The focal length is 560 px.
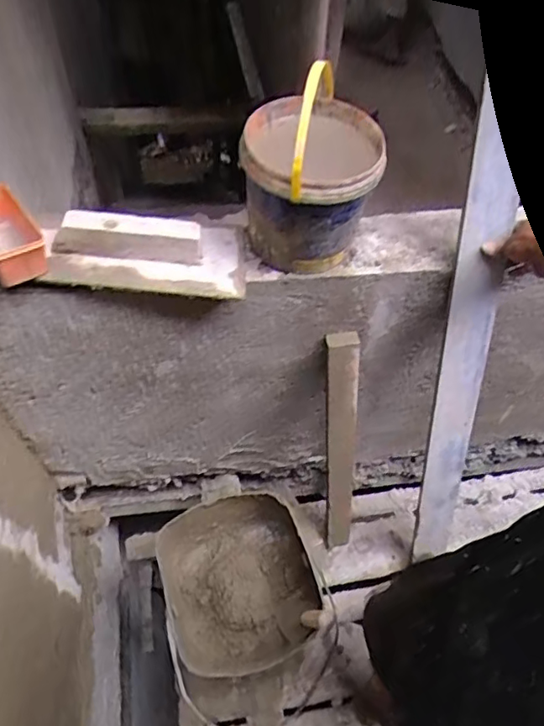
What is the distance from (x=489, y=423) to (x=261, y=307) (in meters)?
0.807

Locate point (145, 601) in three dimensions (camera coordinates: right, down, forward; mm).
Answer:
(-585, 1102, 2572)

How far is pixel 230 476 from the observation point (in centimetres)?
146.9

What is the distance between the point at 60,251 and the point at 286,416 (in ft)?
2.053

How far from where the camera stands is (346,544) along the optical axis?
1401 millimetres

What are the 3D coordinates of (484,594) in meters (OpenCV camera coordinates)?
(0.128, 0.139, 0.334)

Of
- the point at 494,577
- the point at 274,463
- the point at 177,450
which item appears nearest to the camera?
the point at 494,577

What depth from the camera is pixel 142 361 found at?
1.002 meters

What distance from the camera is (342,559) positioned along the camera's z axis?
138.3 centimetres

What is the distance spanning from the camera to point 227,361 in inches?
41.14

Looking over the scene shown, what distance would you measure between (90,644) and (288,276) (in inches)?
46.80

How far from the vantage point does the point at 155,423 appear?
1189 millimetres

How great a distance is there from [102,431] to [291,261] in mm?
587

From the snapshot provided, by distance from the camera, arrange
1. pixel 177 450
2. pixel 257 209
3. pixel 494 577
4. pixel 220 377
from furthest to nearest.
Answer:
pixel 177 450 > pixel 220 377 > pixel 257 209 > pixel 494 577

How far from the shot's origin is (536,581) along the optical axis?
290 mm

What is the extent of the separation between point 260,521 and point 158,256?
0.735 meters

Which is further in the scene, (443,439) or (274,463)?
(274,463)

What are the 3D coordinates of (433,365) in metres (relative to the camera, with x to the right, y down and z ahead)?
(0.337, 0.006, 1.157)

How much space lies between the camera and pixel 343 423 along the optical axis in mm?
1123

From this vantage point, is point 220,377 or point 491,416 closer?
point 220,377

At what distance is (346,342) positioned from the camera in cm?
100.2

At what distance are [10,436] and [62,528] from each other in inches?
17.35
